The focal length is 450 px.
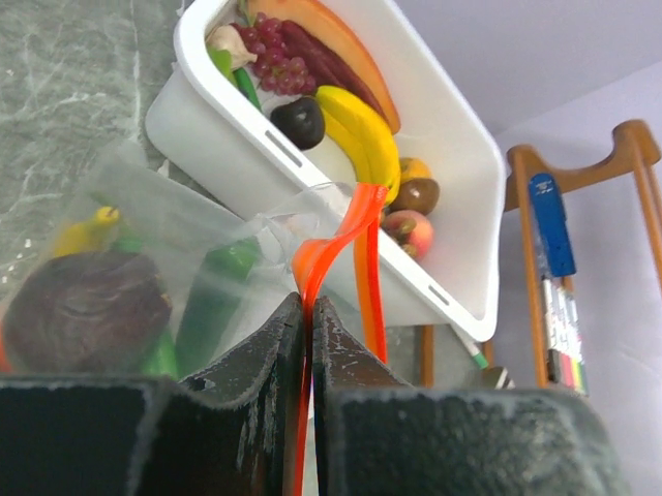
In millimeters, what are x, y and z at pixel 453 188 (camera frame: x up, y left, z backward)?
(88, -181, -660)

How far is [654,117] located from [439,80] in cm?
40.5

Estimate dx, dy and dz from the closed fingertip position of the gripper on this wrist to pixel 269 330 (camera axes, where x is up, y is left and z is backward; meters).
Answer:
(-0.001, 0.007, 0.041)

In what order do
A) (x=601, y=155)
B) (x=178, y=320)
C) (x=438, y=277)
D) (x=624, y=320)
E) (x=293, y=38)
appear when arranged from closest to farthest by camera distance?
(x=178, y=320) < (x=293, y=38) < (x=438, y=277) < (x=624, y=320) < (x=601, y=155)

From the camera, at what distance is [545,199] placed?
0.654 m

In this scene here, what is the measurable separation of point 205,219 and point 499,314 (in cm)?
54.9

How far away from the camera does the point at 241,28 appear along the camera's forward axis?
49.2 cm

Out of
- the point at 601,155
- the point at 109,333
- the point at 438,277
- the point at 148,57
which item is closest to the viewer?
the point at 109,333

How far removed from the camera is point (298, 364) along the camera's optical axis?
0.335 feet

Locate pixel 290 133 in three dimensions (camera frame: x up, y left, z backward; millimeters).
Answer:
(127, 45, -497)

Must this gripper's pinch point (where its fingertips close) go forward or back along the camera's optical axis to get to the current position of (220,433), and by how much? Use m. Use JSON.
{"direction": "back", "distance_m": 0.104}

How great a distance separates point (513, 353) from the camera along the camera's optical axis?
0.727m

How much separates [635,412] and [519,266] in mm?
269

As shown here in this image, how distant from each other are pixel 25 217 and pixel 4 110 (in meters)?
0.086

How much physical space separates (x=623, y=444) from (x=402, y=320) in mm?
420

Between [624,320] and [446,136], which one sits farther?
[624,320]

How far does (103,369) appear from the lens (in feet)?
1.053

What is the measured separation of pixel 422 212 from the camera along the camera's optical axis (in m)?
0.639

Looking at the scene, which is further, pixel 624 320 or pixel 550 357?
pixel 624 320

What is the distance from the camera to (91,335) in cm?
32.6

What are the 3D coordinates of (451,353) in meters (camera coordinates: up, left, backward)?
(-0.159, -0.181, -0.669)

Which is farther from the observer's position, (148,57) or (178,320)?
(148,57)

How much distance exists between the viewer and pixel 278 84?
51.6 centimetres

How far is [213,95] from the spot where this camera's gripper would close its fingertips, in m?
0.206

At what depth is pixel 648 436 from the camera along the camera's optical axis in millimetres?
633

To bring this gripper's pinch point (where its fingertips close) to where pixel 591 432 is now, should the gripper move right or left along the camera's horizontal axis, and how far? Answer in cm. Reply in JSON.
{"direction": "right", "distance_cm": 2.7}

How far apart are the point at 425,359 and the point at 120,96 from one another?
474 millimetres
